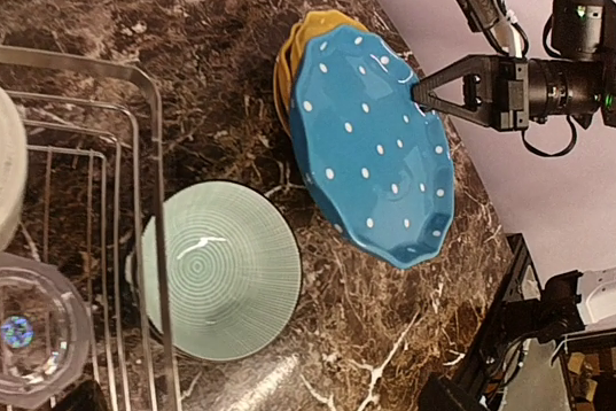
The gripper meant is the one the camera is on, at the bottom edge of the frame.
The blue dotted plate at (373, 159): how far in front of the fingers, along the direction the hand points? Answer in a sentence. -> Depth-wise, along the approach, the blue dotted plate lies in front of the fingers by 222 mm.
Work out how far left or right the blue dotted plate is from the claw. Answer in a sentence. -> Measured left/right from the fingertips, the blue dotted plate sits 89 mm right.
